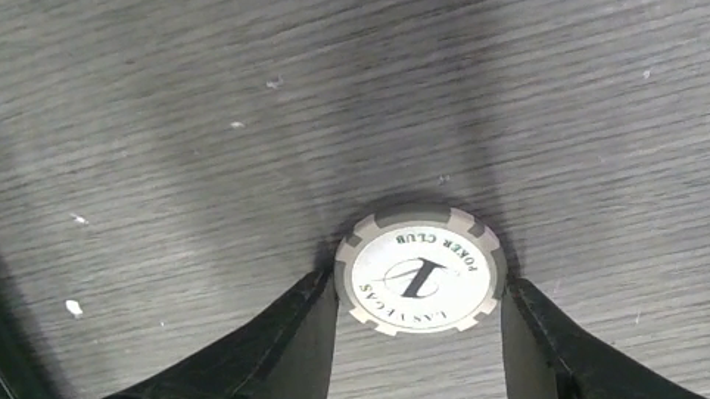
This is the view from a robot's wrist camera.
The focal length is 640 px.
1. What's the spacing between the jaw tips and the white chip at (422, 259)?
12 millimetres.
